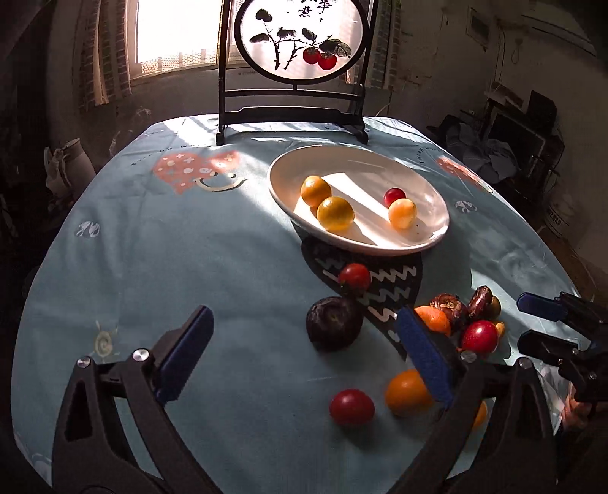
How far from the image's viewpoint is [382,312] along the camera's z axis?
0.202m

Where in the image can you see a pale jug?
[72,160]

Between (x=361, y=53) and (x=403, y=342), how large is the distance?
0.580 meters

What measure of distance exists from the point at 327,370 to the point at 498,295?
23.7 cm

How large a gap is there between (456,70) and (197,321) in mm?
1772

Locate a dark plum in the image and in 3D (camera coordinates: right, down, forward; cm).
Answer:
[333,322], at (2.2, 6.1, 16.7)

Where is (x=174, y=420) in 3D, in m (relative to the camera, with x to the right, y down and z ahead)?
(-0.092, 0.128, 0.110)

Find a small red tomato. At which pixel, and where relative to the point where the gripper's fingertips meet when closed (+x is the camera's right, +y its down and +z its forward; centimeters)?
(394, 197), offset (12.2, -9.5, 16.5)

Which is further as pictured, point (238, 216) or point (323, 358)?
point (238, 216)

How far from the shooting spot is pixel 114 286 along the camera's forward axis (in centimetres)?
17.8

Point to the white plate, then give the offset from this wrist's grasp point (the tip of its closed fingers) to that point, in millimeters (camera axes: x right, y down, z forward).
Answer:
(361, 167), offset (101, -164, 259)

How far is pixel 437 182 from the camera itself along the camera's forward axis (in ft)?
1.296

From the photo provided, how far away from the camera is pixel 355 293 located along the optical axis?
203 millimetres

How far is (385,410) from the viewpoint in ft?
0.440

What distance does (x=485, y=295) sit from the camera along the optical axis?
0.173 meters

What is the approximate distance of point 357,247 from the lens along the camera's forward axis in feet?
0.707

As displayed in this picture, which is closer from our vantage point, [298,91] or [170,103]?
[298,91]

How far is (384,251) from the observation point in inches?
8.40

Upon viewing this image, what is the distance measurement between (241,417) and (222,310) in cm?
9.2

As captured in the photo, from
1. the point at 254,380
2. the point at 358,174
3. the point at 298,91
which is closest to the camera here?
the point at 254,380

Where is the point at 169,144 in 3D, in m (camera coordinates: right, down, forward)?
(-0.296, -0.213, 0.420)

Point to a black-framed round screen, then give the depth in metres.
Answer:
(300, 42), 0.386 metres
